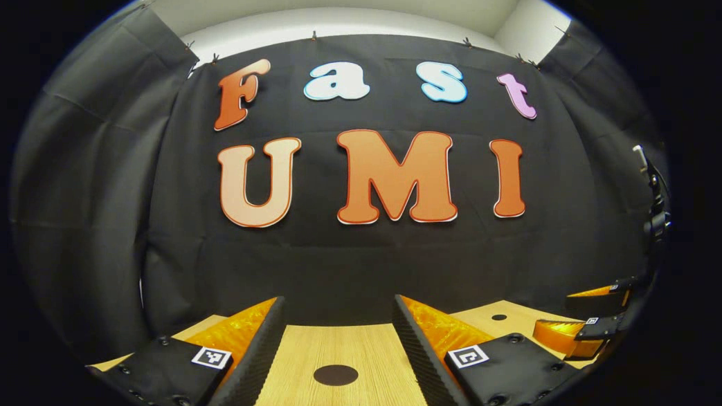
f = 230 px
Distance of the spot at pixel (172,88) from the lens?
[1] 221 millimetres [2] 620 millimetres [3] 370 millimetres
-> [2] 620 millimetres
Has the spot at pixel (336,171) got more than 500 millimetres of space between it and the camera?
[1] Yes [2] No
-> [1] Yes
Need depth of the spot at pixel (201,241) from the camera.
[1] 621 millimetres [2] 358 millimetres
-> [1] 621 millimetres
